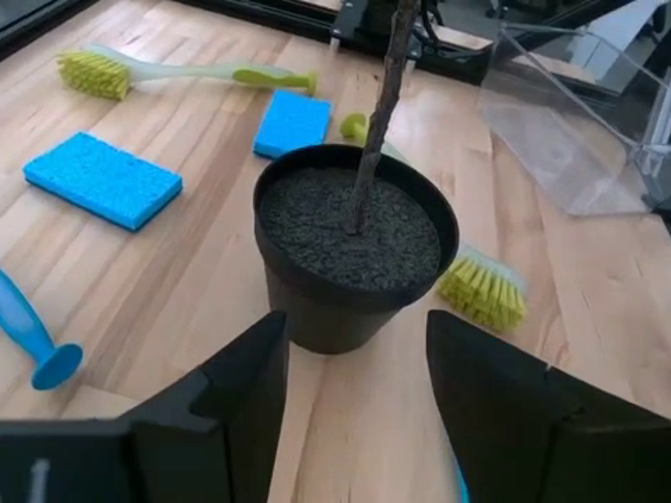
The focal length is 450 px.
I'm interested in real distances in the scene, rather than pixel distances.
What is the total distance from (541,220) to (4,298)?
0.455 metres

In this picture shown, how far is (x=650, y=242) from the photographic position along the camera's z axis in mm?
477

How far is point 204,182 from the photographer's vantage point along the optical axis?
39.2 centimetres

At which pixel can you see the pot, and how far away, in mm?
[354, 248], 262 mm

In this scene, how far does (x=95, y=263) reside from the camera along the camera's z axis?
31.3cm

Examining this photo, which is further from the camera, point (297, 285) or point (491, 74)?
point (491, 74)

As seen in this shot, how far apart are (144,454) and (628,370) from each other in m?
0.406

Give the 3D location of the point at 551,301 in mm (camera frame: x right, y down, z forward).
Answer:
(182, 42, 386)

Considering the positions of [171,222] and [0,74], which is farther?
[0,74]

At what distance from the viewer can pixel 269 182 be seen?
271 mm

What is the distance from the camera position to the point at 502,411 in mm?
71

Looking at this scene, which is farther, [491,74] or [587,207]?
[491,74]

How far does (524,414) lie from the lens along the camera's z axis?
65 mm

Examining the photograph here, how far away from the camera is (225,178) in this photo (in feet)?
1.315

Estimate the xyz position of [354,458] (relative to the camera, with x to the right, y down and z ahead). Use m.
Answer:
(0.011, 0.122, 0.264)

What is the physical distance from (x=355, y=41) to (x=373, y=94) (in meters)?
0.105

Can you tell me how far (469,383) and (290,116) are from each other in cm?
41.8

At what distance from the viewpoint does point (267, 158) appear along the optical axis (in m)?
0.431
